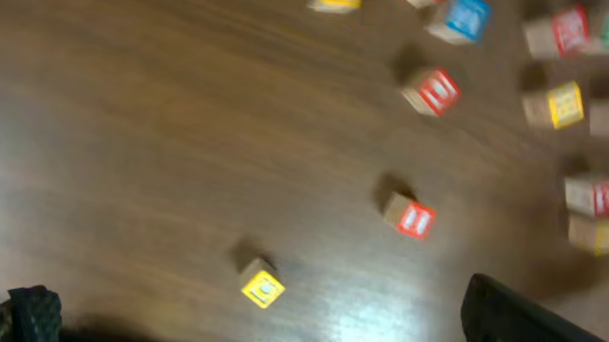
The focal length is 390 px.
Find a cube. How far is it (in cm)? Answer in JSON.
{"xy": [463, 11], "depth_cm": 32.4}
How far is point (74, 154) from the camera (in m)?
0.341
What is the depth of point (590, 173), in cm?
40.8
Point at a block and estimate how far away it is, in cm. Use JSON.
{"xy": [263, 288], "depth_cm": 36.4}
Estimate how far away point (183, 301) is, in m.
0.386
